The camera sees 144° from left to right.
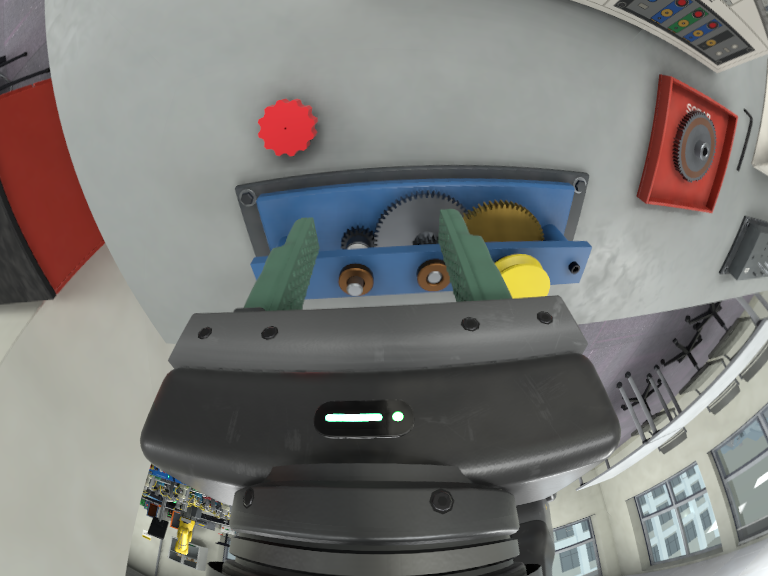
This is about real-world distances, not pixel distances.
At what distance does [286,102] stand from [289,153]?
43 mm

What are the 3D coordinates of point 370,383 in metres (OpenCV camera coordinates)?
(-0.003, 0.020, 0.060)

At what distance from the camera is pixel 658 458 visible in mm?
3038

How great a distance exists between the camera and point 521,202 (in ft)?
0.83

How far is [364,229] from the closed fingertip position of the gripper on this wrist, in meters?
0.11

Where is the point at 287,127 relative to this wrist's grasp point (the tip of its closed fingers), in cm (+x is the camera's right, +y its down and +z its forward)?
(-7.2, -9.4, 4.7)

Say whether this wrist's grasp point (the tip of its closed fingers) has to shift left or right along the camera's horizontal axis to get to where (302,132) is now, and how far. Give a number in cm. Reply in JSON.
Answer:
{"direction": "left", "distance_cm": 6.0}

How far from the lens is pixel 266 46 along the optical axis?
17.9 cm

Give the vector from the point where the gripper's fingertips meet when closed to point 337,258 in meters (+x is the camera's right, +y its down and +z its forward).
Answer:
(-0.031, 0.010, 0.064)

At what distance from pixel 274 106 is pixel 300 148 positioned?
1.62 inches

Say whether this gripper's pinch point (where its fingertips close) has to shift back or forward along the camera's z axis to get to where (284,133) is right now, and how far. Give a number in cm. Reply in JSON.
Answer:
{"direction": "forward", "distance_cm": 5.0}

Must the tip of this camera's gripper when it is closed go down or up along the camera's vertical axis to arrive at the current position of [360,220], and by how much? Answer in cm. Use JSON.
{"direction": "up", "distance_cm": 2.8}

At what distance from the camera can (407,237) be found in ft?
0.87

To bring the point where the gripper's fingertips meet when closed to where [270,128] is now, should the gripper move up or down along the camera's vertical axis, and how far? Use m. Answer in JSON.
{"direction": "up", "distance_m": 0.094}

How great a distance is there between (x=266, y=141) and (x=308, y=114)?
4.1 cm

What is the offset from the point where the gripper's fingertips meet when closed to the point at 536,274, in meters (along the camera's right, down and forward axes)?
(0.111, 0.022, 0.036)

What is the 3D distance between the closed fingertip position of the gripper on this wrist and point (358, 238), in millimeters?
100

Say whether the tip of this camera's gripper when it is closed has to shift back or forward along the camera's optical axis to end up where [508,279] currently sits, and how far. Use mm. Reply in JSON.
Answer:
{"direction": "forward", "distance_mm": 39}

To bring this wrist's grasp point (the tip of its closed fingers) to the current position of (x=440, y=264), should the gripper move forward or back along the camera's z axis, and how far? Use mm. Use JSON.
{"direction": "forward", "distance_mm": 60}

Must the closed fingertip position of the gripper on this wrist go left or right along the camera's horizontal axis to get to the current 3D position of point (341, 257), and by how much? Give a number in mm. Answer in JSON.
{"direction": "left", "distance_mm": 28}
